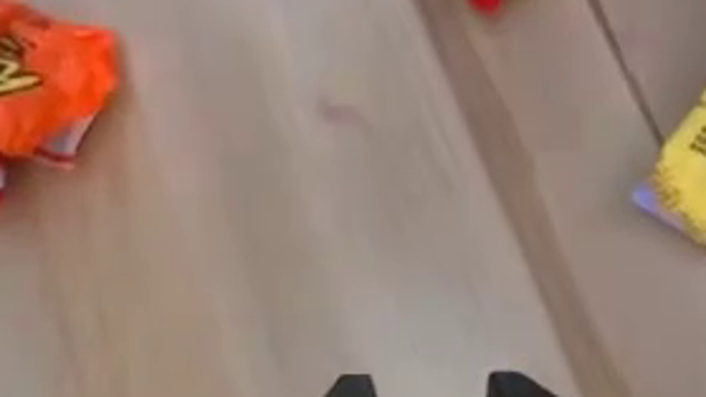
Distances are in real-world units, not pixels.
(1) Tell me the distance between the point at (x=342, y=6) and the point at (x=416, y=284).
Solution: Approx. 86 mm.
(2) Out of the point at (x=342, y=6) and the point at (x=649, y=188), which is closer in?
Solution: The point at (x=649, y=188).
(3) distance camera the point at (x=115, y=375)
Solution: Approx. 237 mm.
(4) Would you say the point at (x=613, y=46) lies more than 100 mm from where the camera is? (yes/no)
Solution: Yes.
(5) Depth of the point at (x=416, y=284) from the viewer?
Solution: Approx. 223 mm.
(6) Roughly how far is the point at (x=132, y=383) from the point at (x=613, y=46) in the actual scene?
Solution: Approx. 164 mm.
(7) Looking at this photo, what's the depth of the point at (x=132, y=383)?
Solution: Approx. 236 mm.
